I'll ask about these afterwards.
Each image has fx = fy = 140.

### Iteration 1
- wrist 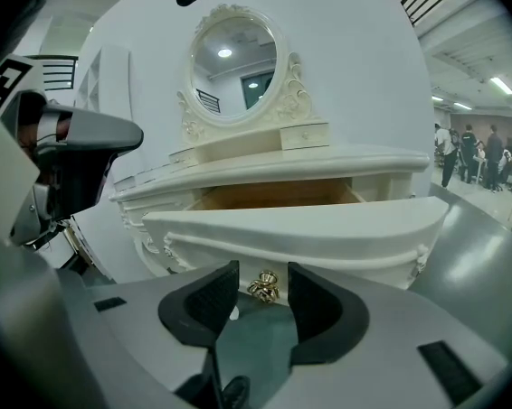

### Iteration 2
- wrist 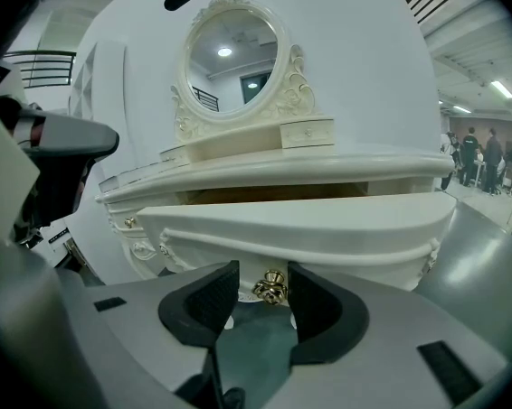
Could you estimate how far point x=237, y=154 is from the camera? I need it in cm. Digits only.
52.4

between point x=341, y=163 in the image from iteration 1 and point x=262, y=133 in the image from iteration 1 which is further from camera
point x=262, y=133 in the image from iteration 1

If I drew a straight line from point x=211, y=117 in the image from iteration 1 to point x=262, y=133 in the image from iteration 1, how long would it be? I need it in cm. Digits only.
30.7

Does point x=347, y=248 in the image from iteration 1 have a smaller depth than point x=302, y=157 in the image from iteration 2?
Yes.

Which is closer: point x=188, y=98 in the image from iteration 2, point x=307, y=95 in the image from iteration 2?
point x=307, y=95 in the image from iteration 2

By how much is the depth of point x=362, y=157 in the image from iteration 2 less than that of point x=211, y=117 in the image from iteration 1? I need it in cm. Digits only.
45.8

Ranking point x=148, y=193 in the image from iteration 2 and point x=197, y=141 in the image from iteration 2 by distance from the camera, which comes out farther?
point x=197, y=141 in the image from iteration 2

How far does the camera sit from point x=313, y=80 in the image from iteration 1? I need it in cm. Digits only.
40.0

